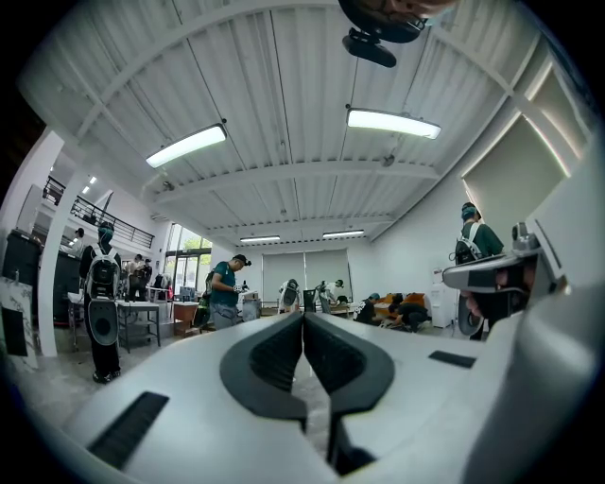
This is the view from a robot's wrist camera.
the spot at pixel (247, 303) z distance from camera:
4.7 meters.
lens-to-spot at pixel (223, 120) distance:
1.2 meters.
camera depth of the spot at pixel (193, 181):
2.1 meters.
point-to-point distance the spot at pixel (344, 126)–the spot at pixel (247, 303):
5.5 meters.
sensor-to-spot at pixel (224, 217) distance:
3.4 meters.
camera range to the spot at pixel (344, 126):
1.4 meters.
